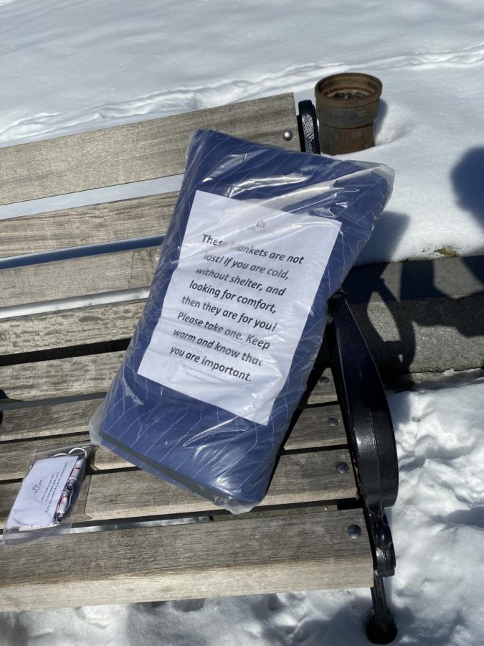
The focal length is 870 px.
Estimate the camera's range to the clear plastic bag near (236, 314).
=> 46.7 in
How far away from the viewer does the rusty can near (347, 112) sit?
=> 81.9 in
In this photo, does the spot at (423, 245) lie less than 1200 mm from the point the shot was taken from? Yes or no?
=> no
